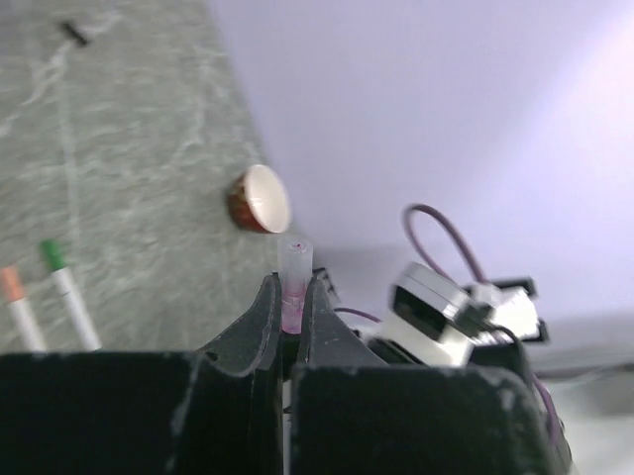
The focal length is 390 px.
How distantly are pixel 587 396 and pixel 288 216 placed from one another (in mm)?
768

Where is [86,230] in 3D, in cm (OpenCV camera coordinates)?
(-24.6, -1.1, 41.3)

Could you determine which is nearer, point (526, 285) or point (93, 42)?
point (93, 42)

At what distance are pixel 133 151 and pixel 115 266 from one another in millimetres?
158

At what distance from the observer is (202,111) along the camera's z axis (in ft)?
2.12

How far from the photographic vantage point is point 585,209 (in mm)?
668

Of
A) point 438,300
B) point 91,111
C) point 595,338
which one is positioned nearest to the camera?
point 438,300

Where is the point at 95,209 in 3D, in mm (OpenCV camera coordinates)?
(-245, -34, 429)

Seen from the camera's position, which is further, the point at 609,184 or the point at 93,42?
the point at 609,184

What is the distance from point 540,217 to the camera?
695mm

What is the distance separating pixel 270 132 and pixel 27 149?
1.640 feet

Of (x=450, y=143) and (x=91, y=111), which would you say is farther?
(x=450, y=143)

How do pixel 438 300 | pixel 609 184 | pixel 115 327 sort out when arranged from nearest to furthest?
1. pixel 438 300
2. pixel 115 327
3. pixel 609 184

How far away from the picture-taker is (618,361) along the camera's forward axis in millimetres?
688

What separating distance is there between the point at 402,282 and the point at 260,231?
0.41 meters

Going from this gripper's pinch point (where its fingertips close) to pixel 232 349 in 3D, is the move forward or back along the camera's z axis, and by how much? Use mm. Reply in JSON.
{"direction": "back", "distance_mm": 68}

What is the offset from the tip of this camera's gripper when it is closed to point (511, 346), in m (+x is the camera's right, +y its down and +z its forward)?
(0.160, 0.067, 0.154)

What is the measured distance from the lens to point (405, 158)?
744 mm

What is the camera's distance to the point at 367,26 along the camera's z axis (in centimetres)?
69.5

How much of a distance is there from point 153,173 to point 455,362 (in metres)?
0.44

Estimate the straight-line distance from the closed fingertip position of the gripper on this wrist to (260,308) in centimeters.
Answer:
4.1

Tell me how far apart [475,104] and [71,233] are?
0.64 meters

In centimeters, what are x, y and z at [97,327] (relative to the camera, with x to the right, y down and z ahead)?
(-22.4, 9.0, 39.6)

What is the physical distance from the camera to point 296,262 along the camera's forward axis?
0.14 meters

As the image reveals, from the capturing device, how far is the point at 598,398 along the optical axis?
834 millimetres

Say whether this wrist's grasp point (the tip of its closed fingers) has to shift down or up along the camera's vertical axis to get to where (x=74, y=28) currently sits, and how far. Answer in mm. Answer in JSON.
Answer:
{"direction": "up", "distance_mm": 276}

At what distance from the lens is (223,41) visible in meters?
0.77
